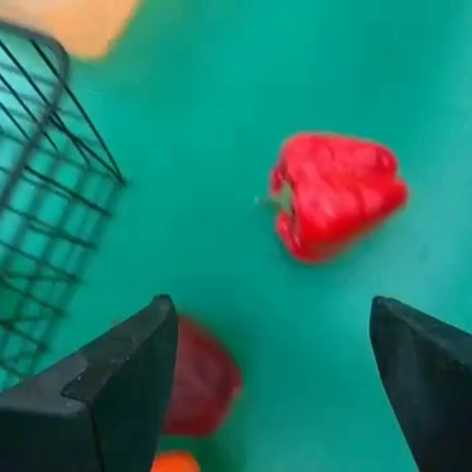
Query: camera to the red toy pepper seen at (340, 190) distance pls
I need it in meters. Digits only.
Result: 0.220
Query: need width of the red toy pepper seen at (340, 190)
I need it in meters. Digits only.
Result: 0.074
